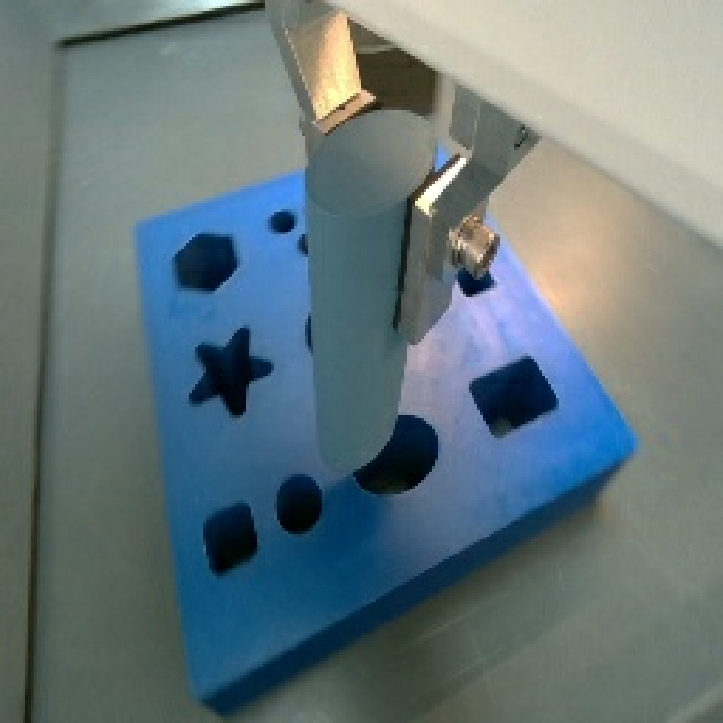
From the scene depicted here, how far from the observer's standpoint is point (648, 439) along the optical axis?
0.285 metres

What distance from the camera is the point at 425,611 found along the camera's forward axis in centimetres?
23.7

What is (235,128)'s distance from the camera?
0.438 m

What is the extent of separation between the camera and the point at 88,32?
51.7 cm

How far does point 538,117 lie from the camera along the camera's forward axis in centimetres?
7.0

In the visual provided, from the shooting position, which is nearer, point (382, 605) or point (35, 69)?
point (382, 605)

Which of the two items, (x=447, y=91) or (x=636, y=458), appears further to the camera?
(x=447, y=91)

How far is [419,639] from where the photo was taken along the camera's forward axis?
0.230 metres

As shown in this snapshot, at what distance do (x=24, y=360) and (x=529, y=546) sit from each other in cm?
33.5

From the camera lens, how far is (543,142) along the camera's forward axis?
1.419ft

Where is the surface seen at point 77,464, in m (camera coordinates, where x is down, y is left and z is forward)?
(0.047, 0.171, 0.273)

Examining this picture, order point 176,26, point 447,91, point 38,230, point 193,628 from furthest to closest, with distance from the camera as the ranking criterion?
1. point 176,26
2. point 447,91
3. point 38,230
4. point 193,628

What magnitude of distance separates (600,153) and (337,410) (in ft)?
0.367

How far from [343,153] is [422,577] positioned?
0.146m

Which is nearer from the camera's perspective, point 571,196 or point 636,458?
point 636,458

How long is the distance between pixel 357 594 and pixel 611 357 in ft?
0.768

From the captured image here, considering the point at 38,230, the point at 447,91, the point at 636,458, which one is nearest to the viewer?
the point at 636,458

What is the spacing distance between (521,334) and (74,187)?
1.277 feet

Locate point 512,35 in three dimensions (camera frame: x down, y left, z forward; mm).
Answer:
(-39, -25, 69)

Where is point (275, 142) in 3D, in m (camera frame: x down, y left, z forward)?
(-0.161, 0.075, 0.427)

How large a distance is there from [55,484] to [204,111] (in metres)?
0.312

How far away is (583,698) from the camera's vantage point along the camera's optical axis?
0.716ft

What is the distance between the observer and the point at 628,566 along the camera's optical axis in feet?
0.814
